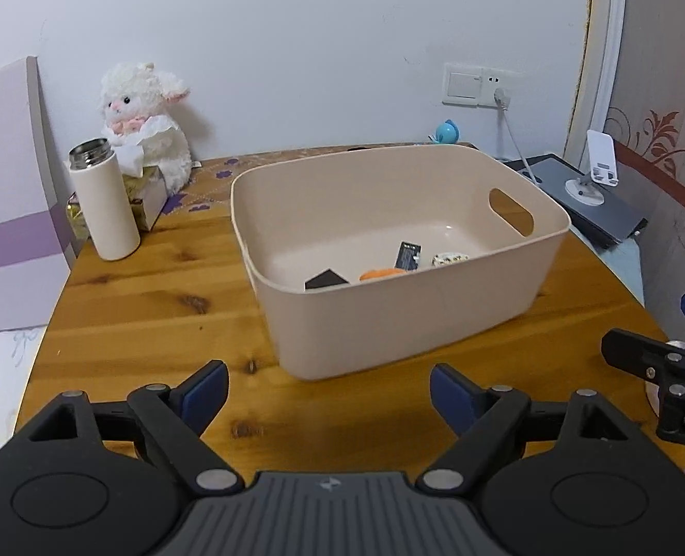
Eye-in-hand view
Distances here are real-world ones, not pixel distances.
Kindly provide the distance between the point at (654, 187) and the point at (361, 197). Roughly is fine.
About 29 inches.
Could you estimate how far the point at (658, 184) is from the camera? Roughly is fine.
Close to 25 inches.
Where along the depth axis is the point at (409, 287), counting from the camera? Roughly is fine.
Close to 10 inches.
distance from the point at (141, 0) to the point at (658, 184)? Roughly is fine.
Estimated: 43 inches.
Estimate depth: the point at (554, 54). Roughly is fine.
I'd estimate 27 inches.
